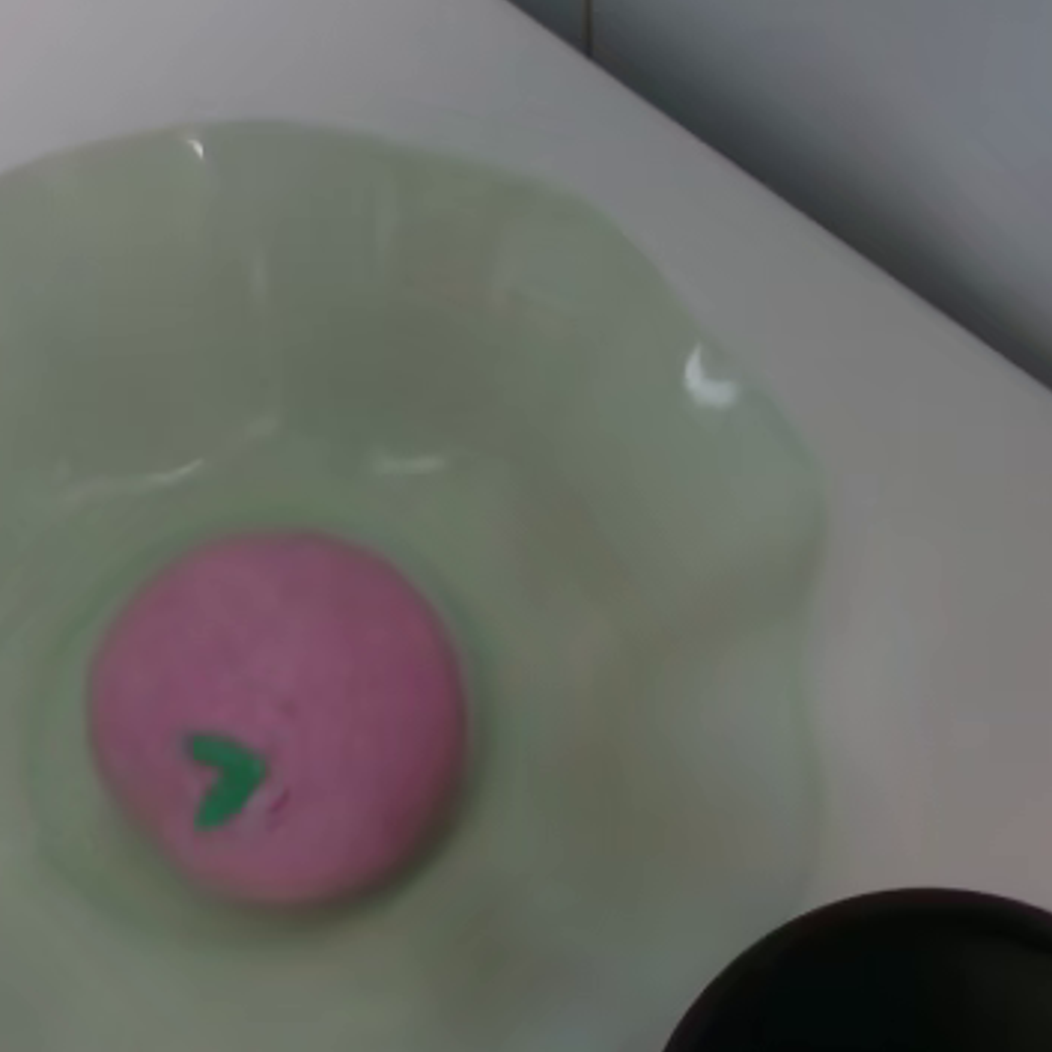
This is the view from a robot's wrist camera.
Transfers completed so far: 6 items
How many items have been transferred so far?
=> So far, 6 items have been transferred.
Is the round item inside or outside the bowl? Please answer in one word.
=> Inside
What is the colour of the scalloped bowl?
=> Pale green
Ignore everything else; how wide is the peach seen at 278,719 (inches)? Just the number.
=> 2.7
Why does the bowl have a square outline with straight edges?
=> It does not; its rim is wavy.
